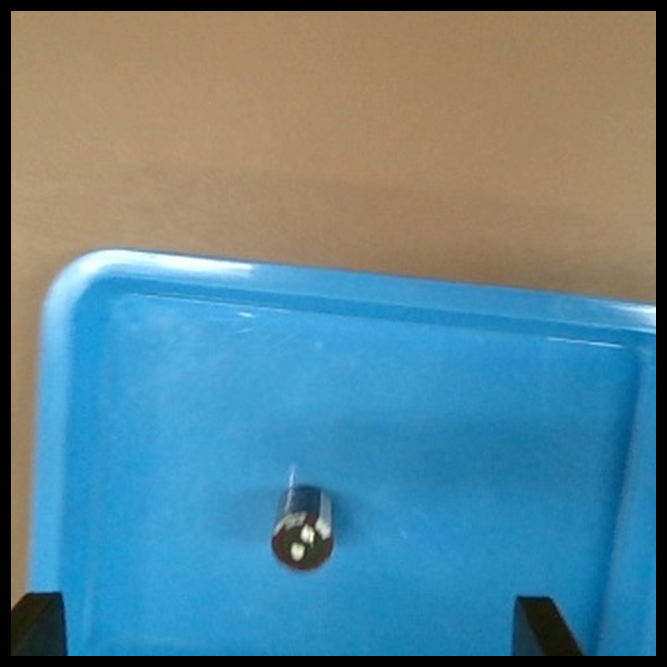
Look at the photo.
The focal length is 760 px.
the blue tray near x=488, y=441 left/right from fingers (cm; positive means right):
+9.1
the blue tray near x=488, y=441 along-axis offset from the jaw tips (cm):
24.5
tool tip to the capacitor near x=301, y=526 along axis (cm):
19.5
